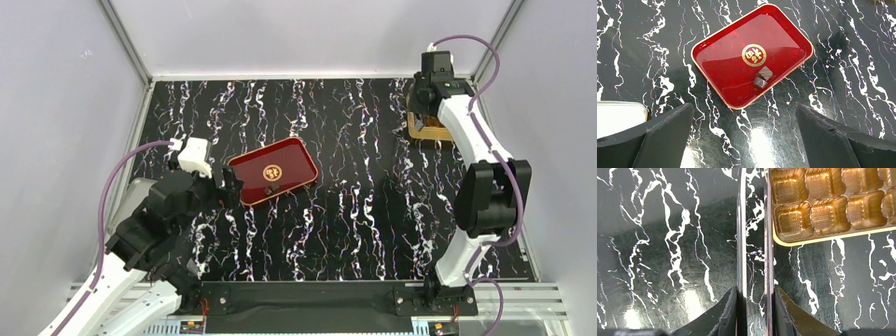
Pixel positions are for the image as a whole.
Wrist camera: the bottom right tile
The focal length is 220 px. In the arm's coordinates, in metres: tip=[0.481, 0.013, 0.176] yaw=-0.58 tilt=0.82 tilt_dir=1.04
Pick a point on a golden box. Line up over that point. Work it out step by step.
Golden box: pixel (844, 232)
Where the gripper would land: (763, 272)
Error right in the image ≈ 0.097 m
Error up in the image ≈ 0.051 m
Image right, in the arm's axes = (cos(yaw), sin(yaw)) = (cos(-0.58), sin(-0.58)) = (0.836, -0.548)
Image up, in the arm's axes = (-sin(yaw), cos(yaw)) = (0.548, 0.836)
Move = error right × image right + error up × image up = 0.097 × (0.836, -0.548) + 0.051 × (0.548, 0.836) = (0.109, -0.011) m
New position = tip + move = (0.481, 0.013) + (0.109, -0.011) = (0.590, 0.002) m
Length of the move = √(0.109² + (-0.011)²) = 0.110 m
Lined up already (within 0.02 m)? 0.110 ≥ 0.02, so no
